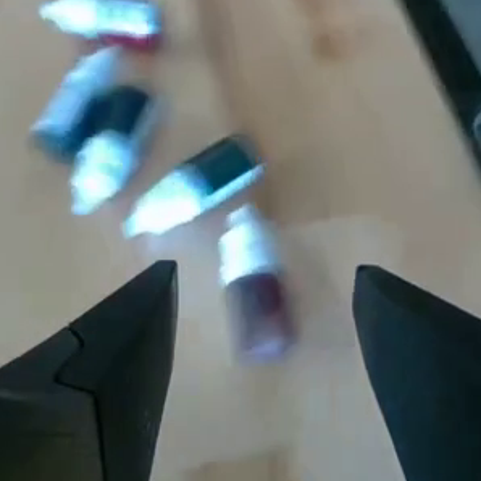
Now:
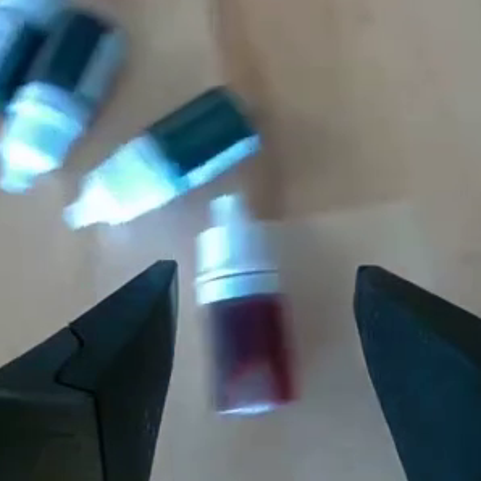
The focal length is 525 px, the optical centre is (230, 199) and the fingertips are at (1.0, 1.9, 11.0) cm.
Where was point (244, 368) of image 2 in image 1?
[258, 323]
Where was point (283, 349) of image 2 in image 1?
[285, 312]
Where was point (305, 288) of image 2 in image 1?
[301, 271]
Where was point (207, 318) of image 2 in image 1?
[230, 292]
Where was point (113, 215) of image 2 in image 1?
[157, 226]
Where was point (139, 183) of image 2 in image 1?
[179, 201]
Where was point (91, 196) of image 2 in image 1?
[142, 212]
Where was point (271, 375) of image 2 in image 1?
[278, 328]
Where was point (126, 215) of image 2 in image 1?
[167, 226]
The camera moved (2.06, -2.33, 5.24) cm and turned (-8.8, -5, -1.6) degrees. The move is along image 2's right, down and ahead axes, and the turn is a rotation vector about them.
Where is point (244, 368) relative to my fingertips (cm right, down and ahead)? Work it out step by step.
In image 1: (258, 323)
Lens distortion: small
With the camera's turn undone = (258, 323) rotated by (8.8, 5, 1.6) degrees = (301, 242)
Shift in y = 242 − 368 = -126 px
Pixels from centre = 242 − 199 = 43 px
Depth = (focal length × move down − pixels from centre × move ahead) ÷ shift = (525 × (-2.33) − 43 × 5.24) ÷ (-126) = (-1223.25 − 225.32) ÷ (-126) = -1448.57 ÷ (-126) = 11.5 cm
Right of the camera = (x − centre x) × depth ÷ focal length = (244 − 230) × 11.5 ÷ 525 = 0.3 cm
Down from the camera = (y − centre y) × depth ÷ focal length = (368 − 199) × 11.5 ÷ 525 = 3.7 cm
From the fingertips = (right, down, depth) − fingertips = (0.3, 3.7, 11.5) − (1.0, 1.9, 11.0) = (-0.7, 1.8, 0.5) cm
Between the fingers? no
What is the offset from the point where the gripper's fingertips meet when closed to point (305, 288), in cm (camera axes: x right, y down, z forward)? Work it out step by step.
In image 1: (301, 271)
Lens distortion: small
With the camera's turn undone = (301, 271) rotated by (8.8, 5, 1.6) degrees = (347, 193)
Shift in y = 193 − 288 = -95 px
Pixels from centre = 193 − 199 = -6 px
Depth = (focal length × move down − pixels from centre × move ahead) ÷ shift = (525 × (-2.33) − (-6) × 5.24) ÷ (-95) = (-1223.25 − (-31.44)) ÷ (-95) = -1191.81 ÷ (-95) = 12.5 cm
Right of the camera = (x − centre x) × depth ÷ focal length = (305 − 230) × 12.5 ÷ 525 = 1.8 cm
Down from the camera = (y − centre y) × depth ÷ focal length = (288 − 199) × 12.5 ÷ 525 = 2.1 cm
From the fingertips = (right, down, depth) − fingertips = (1.8, 2.1, 12.5) − (1.0, 1.9, 11.0) = (0.8, 0.2, 1.5) cm
Between the fingers? maybe
